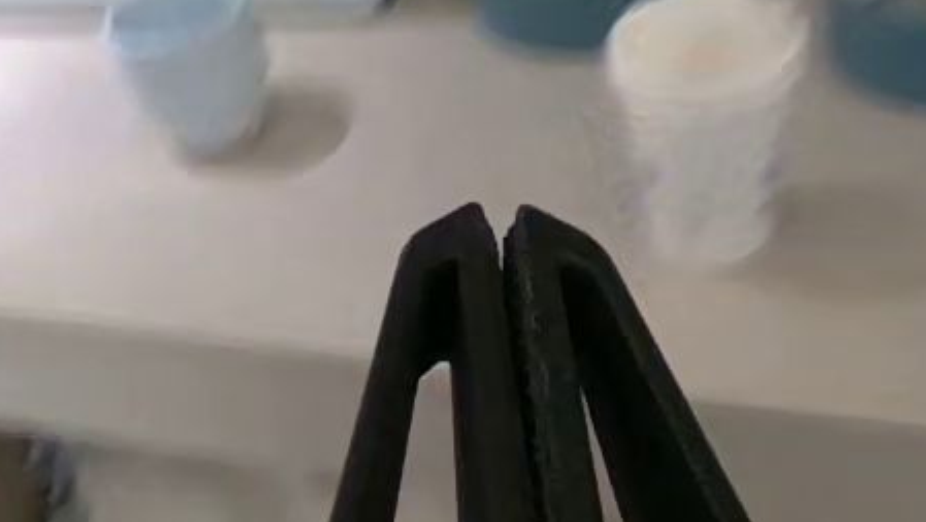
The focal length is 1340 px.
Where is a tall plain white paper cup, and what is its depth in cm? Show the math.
Location: (710, 38)
Edge pixels: (619, 121), (784, 121)
Apparent size = 784 - 619 = 165 px
Real size ≈ 6.3 cm
Distance = focal length * real size / apparent size = 1340 * 6.3 / 165 = 51.2 cm
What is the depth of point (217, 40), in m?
0.659
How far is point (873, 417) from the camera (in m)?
0.504
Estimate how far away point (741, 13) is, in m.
0.536
